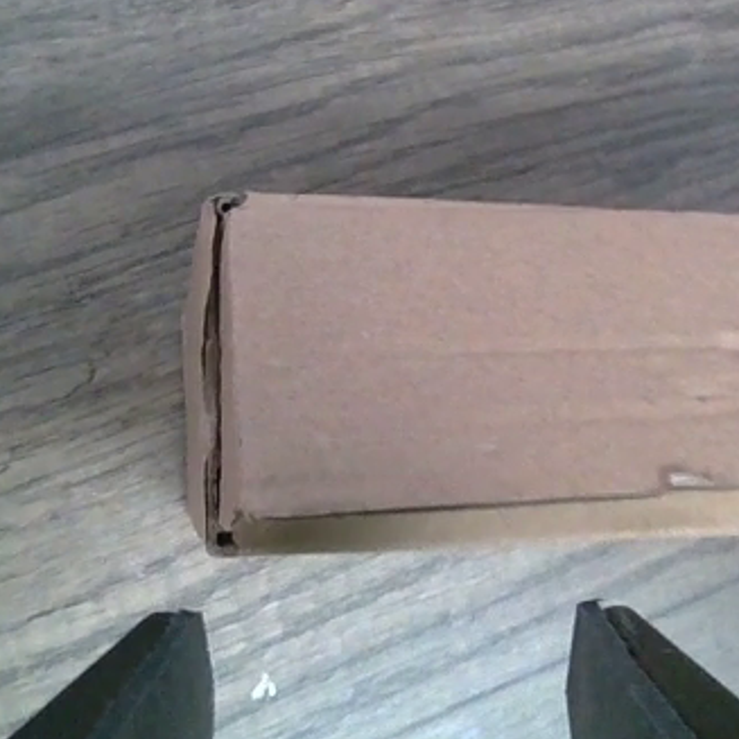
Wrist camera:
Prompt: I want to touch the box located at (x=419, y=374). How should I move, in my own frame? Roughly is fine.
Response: 4 mm right / 18 mm up / 31 mm forward

